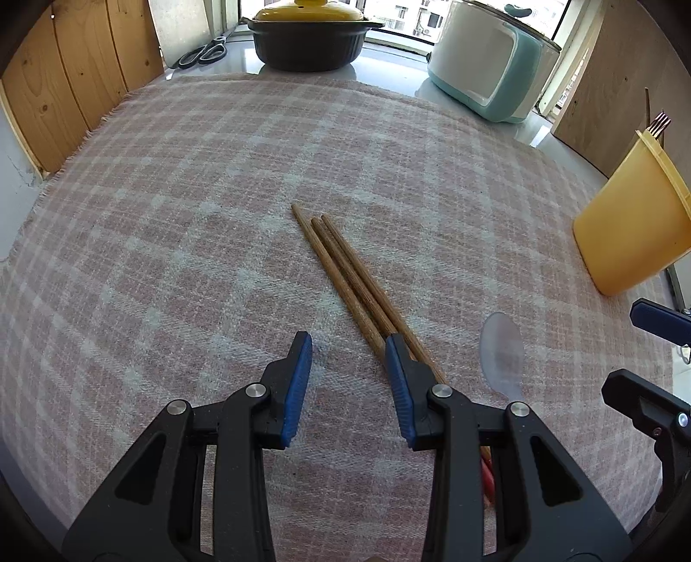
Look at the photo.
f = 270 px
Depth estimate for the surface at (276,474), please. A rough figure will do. It's 99 mm away.
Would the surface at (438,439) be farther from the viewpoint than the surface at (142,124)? no
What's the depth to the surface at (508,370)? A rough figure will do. The depth is 134 mm.
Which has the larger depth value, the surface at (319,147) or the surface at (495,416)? Farther: the surface at (319,147)
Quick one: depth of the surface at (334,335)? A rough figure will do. Somewhere near 134 mm.
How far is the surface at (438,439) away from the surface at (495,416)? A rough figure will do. Looks like 22 mm.
